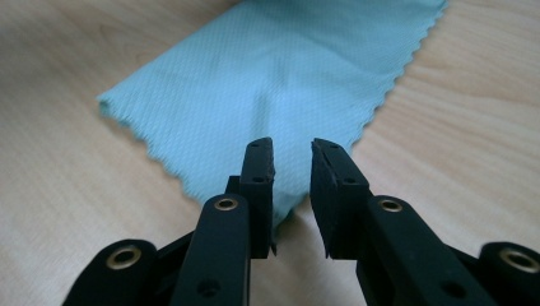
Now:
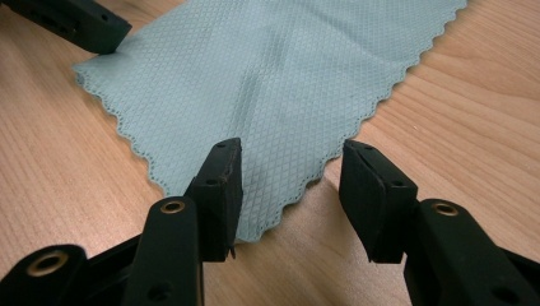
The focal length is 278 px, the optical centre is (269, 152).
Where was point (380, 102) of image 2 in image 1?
[376, 110]
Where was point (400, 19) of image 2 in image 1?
[381, 39]
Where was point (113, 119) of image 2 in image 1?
[142, 144]
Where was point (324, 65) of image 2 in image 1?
[323, 82]
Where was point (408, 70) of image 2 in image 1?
[395, 81]
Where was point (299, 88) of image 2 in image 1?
[305, 103]
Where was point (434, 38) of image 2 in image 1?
[413, 53]
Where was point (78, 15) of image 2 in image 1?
moved
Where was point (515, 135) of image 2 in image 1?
[489, 129]
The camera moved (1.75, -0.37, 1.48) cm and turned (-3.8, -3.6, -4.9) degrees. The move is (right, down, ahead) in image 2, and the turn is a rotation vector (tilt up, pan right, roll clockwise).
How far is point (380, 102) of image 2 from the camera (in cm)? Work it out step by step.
Same point in image 1: (376, 110)
Lens distortion: small
With the camera's turn undone = (376, 110) rotated by (3.8, 3.6, 4.9) degrees = (402, 100)
Parallax in x = 402 - 380 = 22 px
Pixels from centre = 402 - 269 = 133 px
Depth = (focal length * move right - pixels from centre * move ahead) / parallax = (278 * 1.75 - 133 * 1.48) / 22 = (486.5 - 196.84) / 22 = 289.66 / 22 = 13.2 cm
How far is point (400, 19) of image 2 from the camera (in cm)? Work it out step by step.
Same point in image 1: (381, 39)
Lens distortion: small
With the camera's turn undone = (381, 39) rotated by (3.8, 3.6, 4.9) degrees = (416, 25)
Parallax in x = 416 - 400 = 16 px
Pixels from centre = 416 - 269 = 147 px
Depth = (focal length * move right - pixels from centre * move ahead) / parallax = (278 * 1.75 - 147 * 1.48) / 16 = (486.5 - 217.56) / 16 = 268.94 / 16 = 16.8 cm
